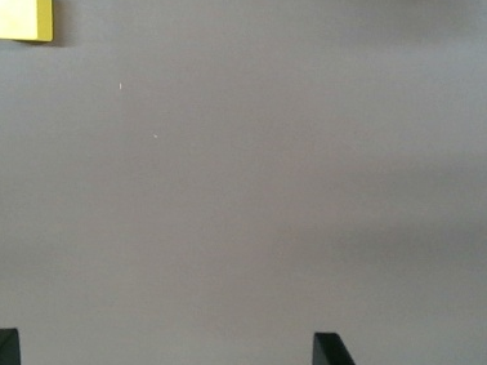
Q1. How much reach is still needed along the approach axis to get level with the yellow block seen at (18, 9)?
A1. 35.6cm

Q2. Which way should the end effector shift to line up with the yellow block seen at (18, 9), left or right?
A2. left

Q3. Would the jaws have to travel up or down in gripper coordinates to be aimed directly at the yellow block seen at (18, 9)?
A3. up

